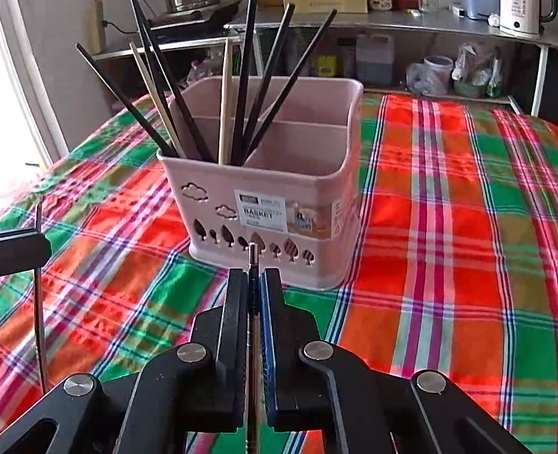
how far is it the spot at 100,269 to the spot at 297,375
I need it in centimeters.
approximately 30.2 centimeters
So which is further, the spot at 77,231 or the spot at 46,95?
the spot at 46,95
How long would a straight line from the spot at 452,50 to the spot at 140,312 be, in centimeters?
approximately 152.9 centimeters
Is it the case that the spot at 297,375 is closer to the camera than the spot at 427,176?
yes
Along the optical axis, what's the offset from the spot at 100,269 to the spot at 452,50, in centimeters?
approximately 94.6 centimeters
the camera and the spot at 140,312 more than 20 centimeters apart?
yes
